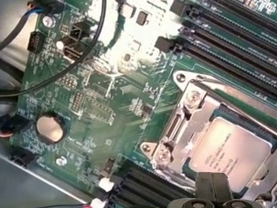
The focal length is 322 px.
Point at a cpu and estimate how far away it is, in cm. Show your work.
Pixel: (229, 149)
Edges: (197, 138), (257, 168)
Apparent size = sqrt((257 - 197)^2 + (168 - 138)^2) = 67 px
True size ≈ 4.0 cm
Distance = focal length * true size / apparent size = 322 * 4.0 / 67 = 19.2 cm
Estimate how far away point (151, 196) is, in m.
0.225
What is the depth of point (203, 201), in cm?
11.7
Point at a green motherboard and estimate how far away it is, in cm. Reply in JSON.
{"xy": [130, 44], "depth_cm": 19.1}
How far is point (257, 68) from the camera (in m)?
0.174
